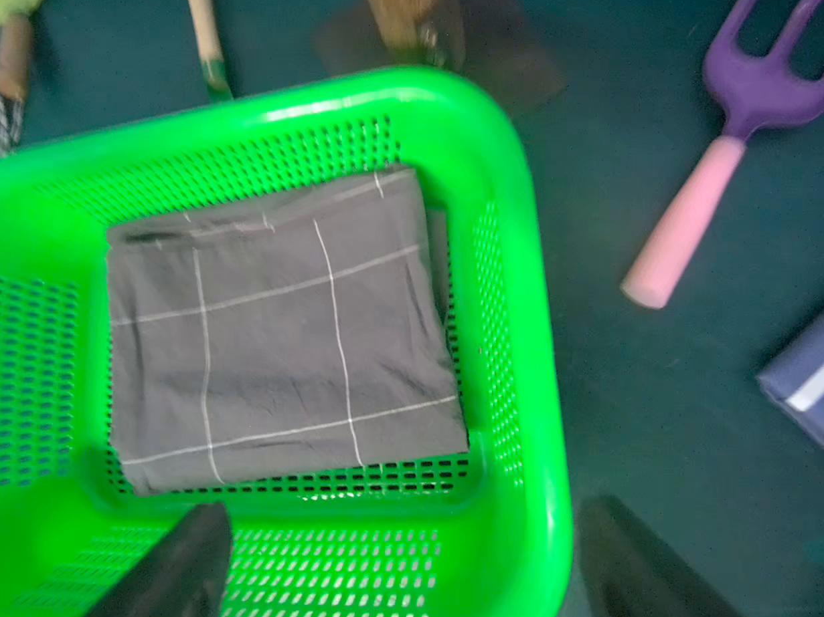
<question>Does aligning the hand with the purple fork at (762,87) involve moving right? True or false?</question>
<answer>True.</answer>
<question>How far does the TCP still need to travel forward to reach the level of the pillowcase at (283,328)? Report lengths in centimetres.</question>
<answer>Roughly 19.4 centimetres.</answer>
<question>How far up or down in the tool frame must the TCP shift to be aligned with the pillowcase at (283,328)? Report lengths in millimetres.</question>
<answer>Down: 69 millimetres.</answer>
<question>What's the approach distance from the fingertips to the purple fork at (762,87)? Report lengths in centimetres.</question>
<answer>Roughly 22.1 centimetres.</answer>
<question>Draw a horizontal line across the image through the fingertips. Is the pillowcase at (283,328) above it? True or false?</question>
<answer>True.</answer>
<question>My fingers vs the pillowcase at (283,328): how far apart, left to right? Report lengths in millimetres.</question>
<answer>Left: 75 millimetres.</answer>
